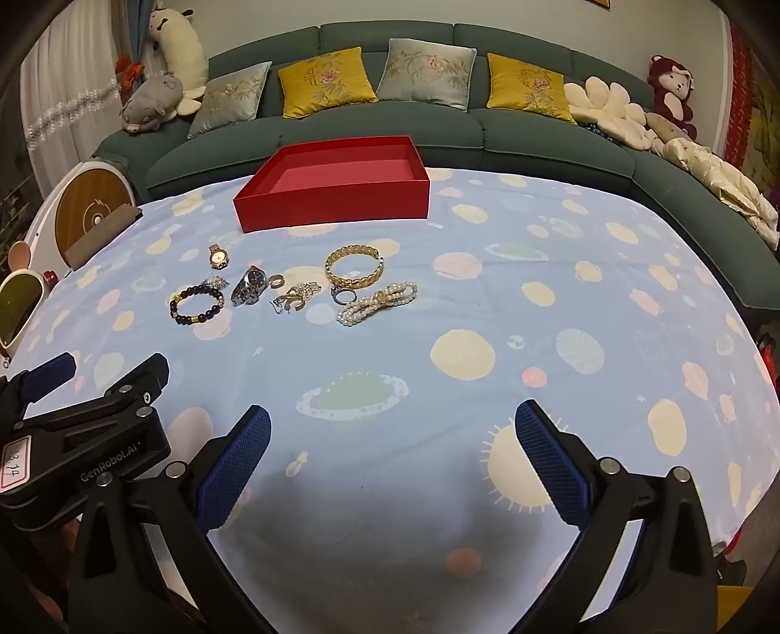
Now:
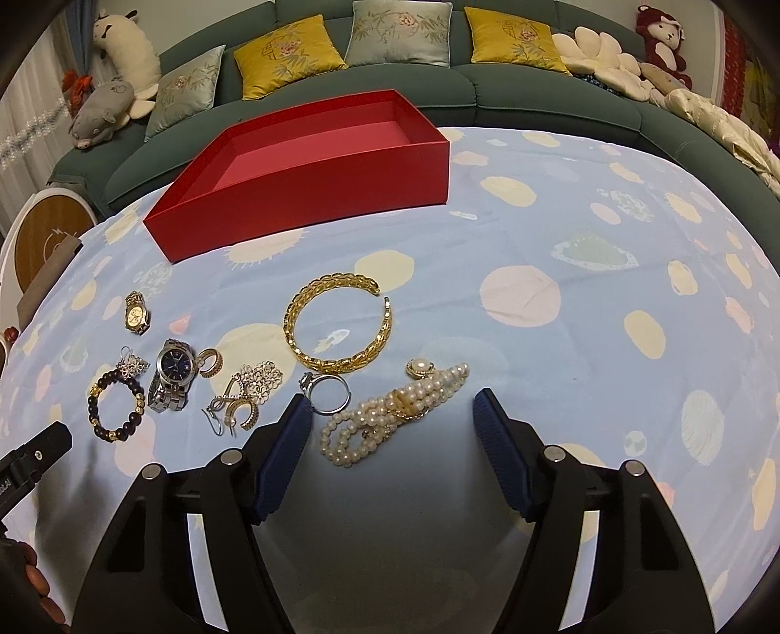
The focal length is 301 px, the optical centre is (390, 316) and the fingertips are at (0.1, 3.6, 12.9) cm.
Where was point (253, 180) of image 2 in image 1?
[305, 190]
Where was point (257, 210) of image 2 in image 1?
[309, 208]
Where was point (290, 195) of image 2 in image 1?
[330, 202]
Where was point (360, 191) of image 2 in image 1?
[372, 205]
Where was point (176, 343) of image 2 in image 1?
[257, 268]
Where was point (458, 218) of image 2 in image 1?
[432, 227]
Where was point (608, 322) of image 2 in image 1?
[512, 284]
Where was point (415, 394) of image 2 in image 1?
[388, 292]
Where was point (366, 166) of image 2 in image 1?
[378, 191]
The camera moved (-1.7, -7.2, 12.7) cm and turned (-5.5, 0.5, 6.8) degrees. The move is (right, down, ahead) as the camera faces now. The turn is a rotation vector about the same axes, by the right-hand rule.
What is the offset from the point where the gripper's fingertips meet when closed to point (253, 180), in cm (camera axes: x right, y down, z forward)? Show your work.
Match in image 1: (305, 190)
Lens distortion: too large to triangulate
Estimated depth ≈ 17.1 cm
Right of the camera ≈ -9.2 cm
Down from the camera ≈ -9.1 cm
From the fingertips = (right, down, depth) - fingertips = (-9.2, -9.1, 17.1) - (0.1, 3.6, 12.9) = (-9.3, -12.7, 4.2) cm
Between the fingers? no
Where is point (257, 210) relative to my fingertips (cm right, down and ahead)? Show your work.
Match in image 1: (309, 208)
Lens distortion: too large to triangulate
Estimated depth ≈ 19.0 cm
Right of the camera ≈ -9.5 cm
Down from the camera ≈ -7.5 cm
From the fingertips = (right, down, depth) - fingertips = (-9.5, -7.5, 19.0) - (0.1, 3.6, 12.9) = (-9.6, -11.1, 6.1) cm
Between the fingers? no
